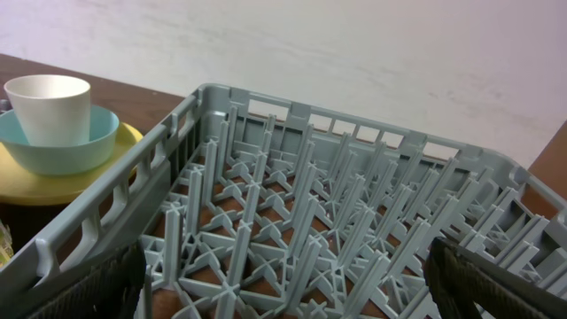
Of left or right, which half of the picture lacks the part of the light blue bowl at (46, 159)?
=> right
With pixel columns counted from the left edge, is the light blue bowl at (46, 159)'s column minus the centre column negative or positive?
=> negative
